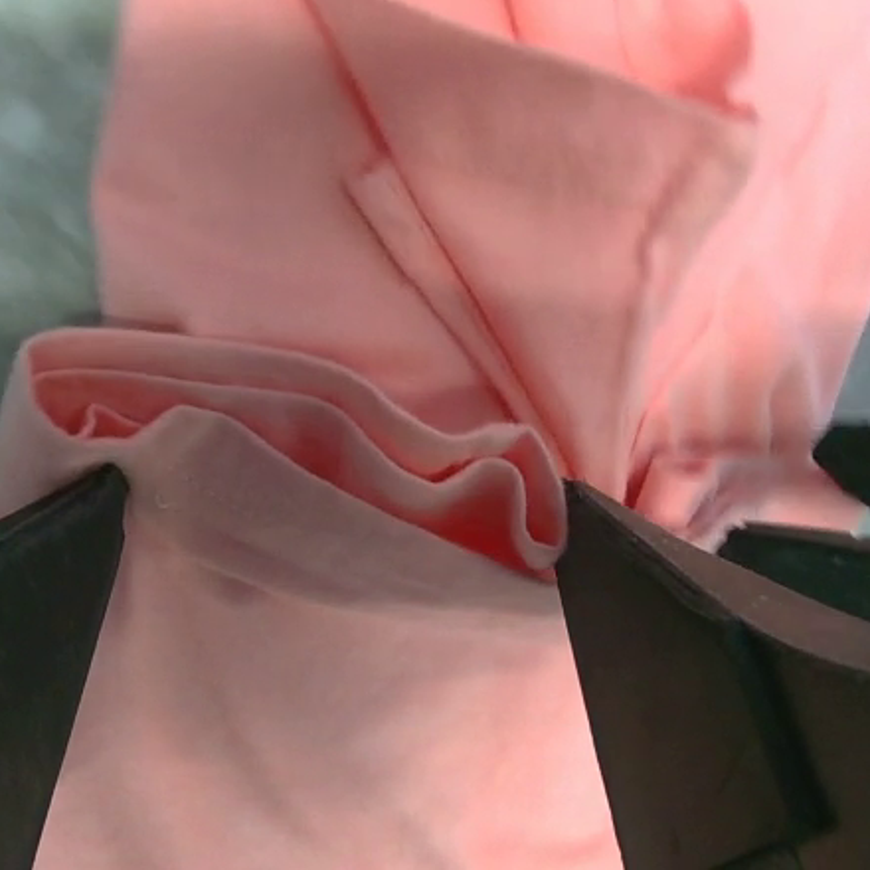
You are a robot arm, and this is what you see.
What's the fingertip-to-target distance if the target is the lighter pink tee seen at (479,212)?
approx 6.4 cm
